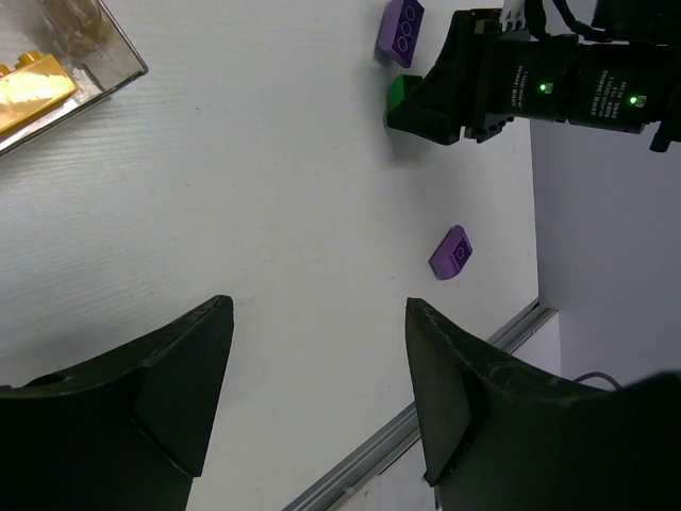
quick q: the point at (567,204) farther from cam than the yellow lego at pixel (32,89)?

yep

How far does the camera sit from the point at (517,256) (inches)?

25 inches

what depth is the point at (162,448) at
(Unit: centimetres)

9 centimetres

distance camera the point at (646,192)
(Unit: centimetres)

60 centimetres

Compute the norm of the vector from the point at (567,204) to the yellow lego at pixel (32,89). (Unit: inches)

28 inches

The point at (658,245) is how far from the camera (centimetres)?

61 centimetres

